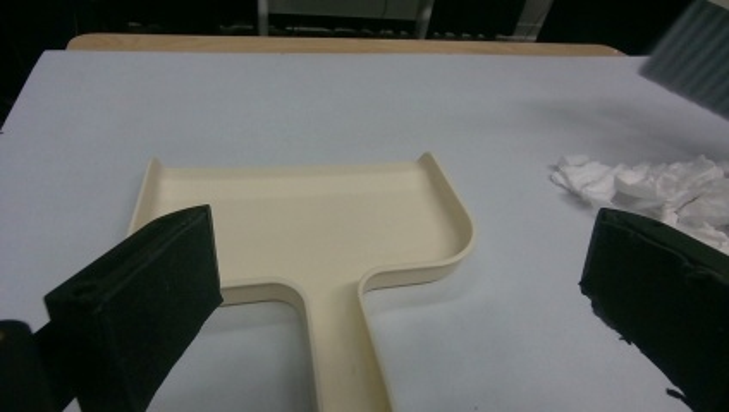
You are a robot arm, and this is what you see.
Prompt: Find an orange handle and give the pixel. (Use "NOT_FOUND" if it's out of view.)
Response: NOT_FOUND

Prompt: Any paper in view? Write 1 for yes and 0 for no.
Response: 1

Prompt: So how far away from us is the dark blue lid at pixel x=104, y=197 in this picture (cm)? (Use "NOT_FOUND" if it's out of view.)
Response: NOT_FOUND

